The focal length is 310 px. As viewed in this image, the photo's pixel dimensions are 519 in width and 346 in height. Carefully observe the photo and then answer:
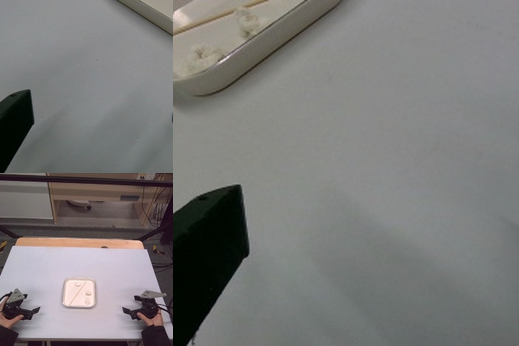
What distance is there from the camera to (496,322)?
0.091 meters

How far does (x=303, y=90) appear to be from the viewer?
0.585 ft

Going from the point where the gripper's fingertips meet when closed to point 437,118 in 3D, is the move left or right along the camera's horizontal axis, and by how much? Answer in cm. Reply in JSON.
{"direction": "right", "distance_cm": 2.5}

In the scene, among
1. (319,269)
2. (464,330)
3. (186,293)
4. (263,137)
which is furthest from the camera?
(263,137)

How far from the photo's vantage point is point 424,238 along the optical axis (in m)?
0.112

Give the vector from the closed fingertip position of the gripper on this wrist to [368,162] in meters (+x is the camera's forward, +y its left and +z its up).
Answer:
(0.026, 0.007, 0.011)

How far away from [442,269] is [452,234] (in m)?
0.013

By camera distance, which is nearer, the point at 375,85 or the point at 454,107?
the point at 454,107

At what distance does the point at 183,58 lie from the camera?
0.752 ft

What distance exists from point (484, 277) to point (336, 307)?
1.98 inches

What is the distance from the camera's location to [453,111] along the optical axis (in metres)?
0.141

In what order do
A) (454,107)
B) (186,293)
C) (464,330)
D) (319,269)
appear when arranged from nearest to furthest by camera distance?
1. (186,293)
2. (464,330)
3. (319,269)
4. (454,107)

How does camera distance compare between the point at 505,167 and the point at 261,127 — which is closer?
the point at 505,167

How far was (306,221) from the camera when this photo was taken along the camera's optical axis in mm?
129

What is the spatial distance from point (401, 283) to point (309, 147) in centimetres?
7.7

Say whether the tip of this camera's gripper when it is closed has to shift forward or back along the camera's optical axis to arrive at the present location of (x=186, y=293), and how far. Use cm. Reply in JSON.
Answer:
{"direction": "back", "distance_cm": 4.5}

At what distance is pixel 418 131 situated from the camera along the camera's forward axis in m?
0.140

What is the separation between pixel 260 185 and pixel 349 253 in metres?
0.056

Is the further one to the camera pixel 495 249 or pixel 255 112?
pixel 255 112

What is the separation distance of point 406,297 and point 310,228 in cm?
4.6

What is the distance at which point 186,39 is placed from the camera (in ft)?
0.803

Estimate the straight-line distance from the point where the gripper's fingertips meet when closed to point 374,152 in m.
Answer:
0.033

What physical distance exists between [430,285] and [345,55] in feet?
0.458

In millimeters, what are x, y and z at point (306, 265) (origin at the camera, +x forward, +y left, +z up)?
(118, 15, -35)

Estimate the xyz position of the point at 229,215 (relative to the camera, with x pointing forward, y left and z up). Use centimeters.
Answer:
(8.5, 3.0, -1.1)

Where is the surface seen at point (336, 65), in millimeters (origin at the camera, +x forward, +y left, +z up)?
(183, 5, 63)

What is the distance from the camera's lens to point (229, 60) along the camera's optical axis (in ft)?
0.605
